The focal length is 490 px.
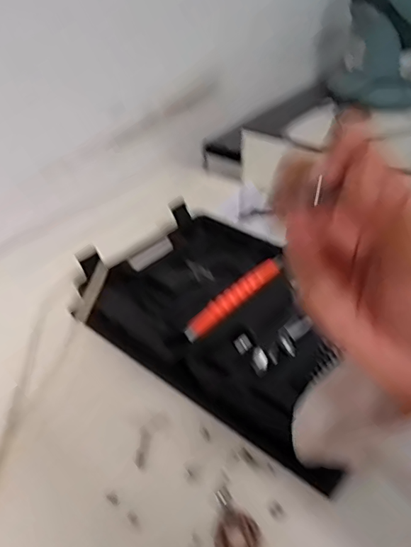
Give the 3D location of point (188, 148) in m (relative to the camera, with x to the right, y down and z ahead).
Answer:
(-0.033, -0.238, 0.916)

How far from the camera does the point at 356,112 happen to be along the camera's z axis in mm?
1005

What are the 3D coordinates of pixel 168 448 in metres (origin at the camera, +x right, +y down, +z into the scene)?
(-0.032, 0.150, 0.424)

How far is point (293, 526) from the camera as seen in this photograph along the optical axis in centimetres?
37.3

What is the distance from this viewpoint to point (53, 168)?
0.72 meters

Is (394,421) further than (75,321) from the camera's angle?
No

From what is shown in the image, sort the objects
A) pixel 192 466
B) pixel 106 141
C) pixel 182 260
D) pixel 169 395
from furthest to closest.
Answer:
pixel 106 141 > pixel 182 260 > pixel 169 395 > pixel 192 466

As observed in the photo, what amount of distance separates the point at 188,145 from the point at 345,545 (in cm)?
72.1

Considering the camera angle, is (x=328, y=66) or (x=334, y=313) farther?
(x=328, y=66)

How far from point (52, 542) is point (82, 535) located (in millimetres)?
23

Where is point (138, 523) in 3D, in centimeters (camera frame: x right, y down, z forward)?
(-5.1, 19.0, 38.0)

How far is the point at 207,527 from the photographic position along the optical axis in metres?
0.37

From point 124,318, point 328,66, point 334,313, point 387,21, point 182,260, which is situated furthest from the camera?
point 328,66

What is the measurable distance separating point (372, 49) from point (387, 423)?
99.2cm

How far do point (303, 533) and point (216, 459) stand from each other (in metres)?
0.09

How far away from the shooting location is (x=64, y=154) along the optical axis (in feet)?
2.40

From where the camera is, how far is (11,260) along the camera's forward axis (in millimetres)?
698

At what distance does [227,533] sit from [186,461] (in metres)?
0.07

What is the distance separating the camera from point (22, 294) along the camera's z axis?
2.276 feet

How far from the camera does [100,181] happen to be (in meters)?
0.74

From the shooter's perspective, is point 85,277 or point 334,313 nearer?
point 334,313

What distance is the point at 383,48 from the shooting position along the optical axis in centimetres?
99.4

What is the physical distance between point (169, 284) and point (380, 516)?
315 millimetres
